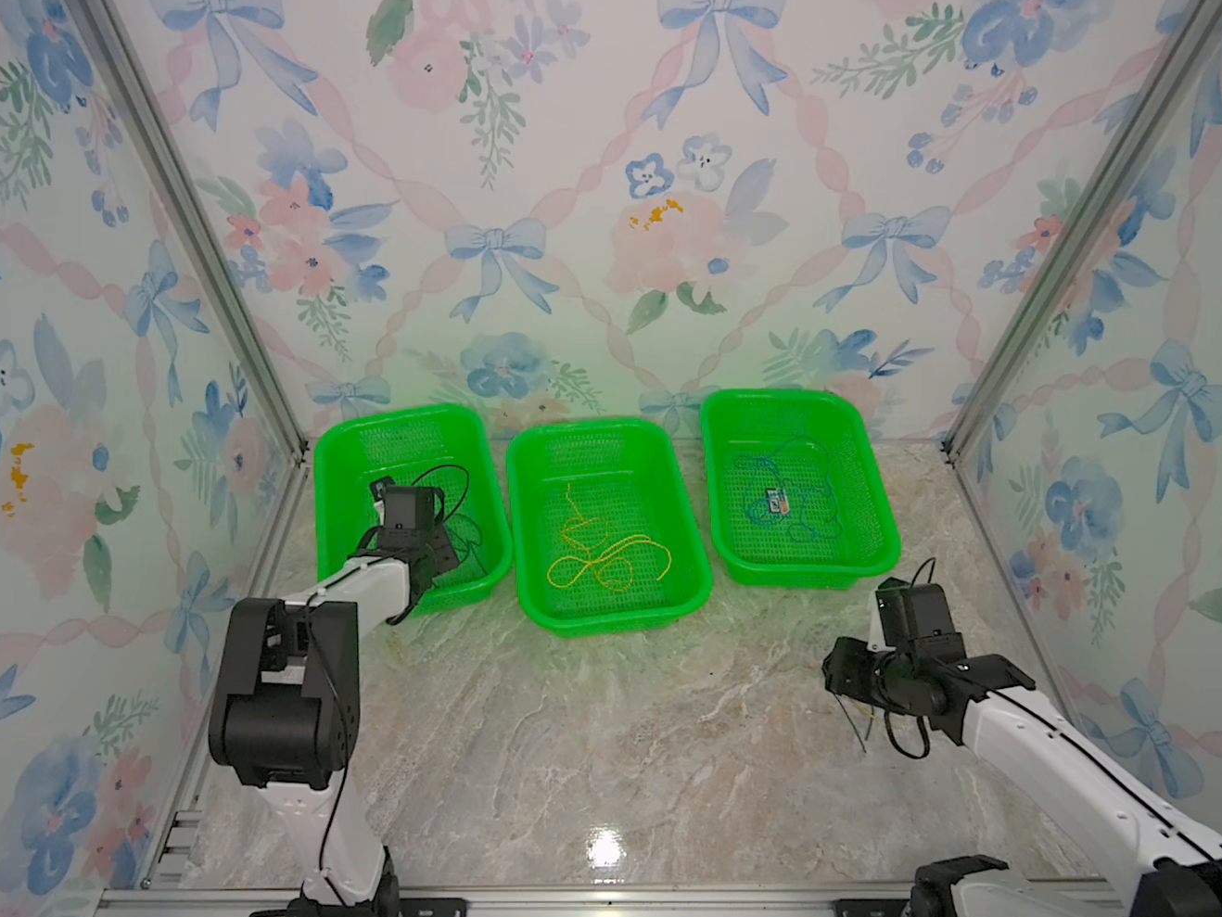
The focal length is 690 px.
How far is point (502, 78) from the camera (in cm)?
82.5
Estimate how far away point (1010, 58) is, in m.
0.805
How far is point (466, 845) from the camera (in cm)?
81.9
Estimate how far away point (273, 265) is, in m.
1.003
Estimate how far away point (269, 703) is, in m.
0.514
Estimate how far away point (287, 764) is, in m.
0.507
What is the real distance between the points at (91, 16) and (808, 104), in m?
0.806
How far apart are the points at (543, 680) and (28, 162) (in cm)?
79.7
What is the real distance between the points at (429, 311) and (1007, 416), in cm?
94.7
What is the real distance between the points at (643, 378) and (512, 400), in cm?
23.1
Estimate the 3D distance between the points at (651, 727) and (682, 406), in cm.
56.2
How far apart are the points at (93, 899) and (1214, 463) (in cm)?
133.9
